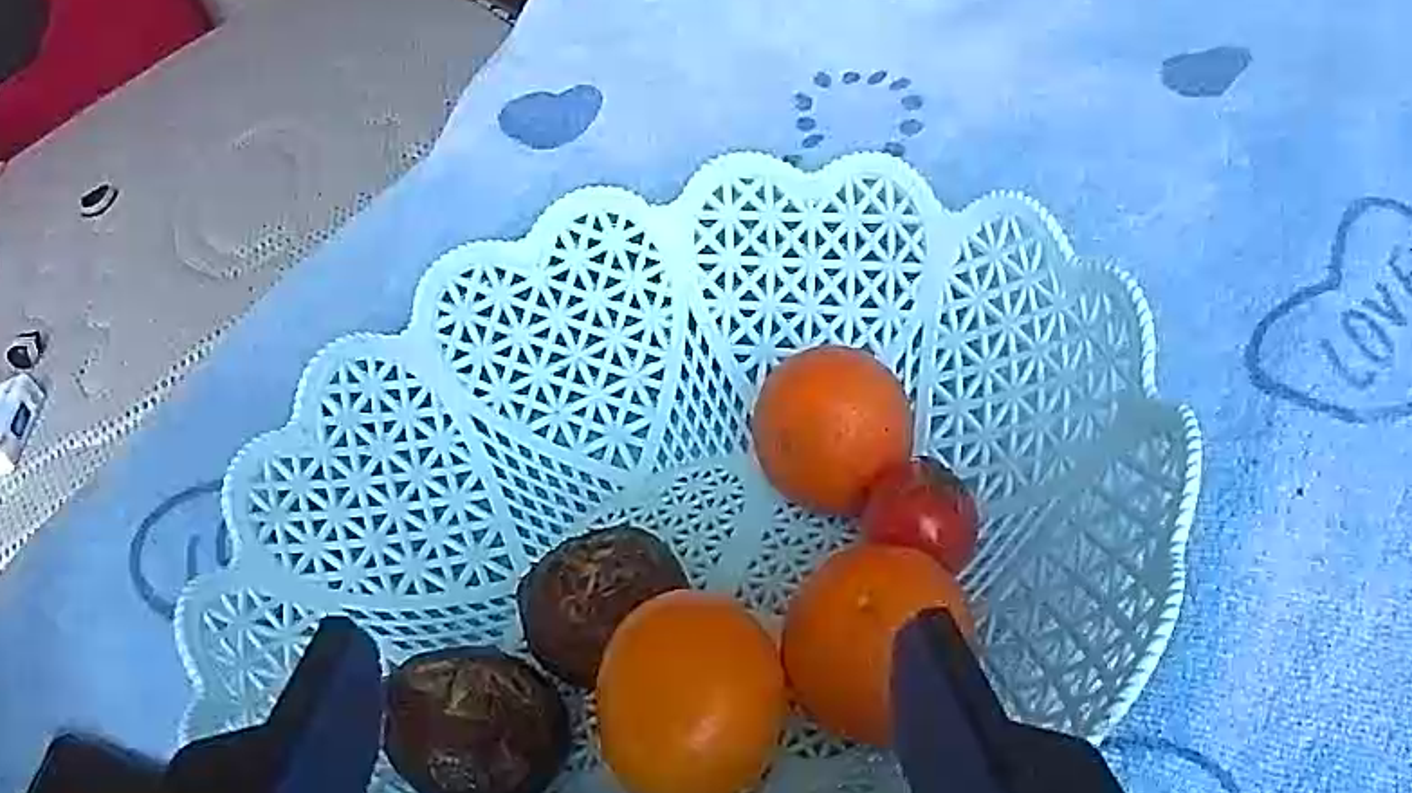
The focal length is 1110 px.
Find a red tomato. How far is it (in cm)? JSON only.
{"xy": [920, 509], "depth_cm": 22.7}
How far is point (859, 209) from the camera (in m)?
0.279
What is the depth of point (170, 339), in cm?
124.2
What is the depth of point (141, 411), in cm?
113.1
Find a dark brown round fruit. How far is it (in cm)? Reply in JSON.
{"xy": [601, 574], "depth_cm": 24.0}
